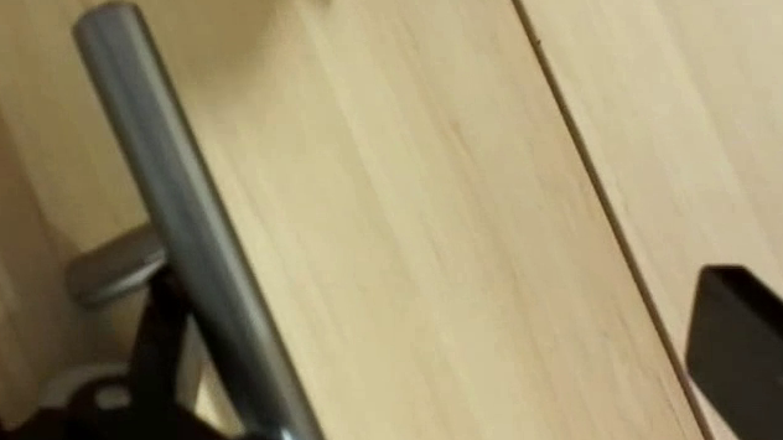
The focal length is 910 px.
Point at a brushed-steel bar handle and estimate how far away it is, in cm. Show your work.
Position in the image: (113, 37)
Opposite edges: (169, 259), (234, 231)
Span in pixels = sqrt((234 - 169)^2 + (259 - 231)^2) = 71 px
True span: about 1.1 cm
Depth = focal length * true span / span in pixels = 910 * 1.1 / 71 = 14.1 cm
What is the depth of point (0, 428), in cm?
10.8
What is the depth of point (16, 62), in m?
0.16
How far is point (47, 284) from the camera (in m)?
0.15
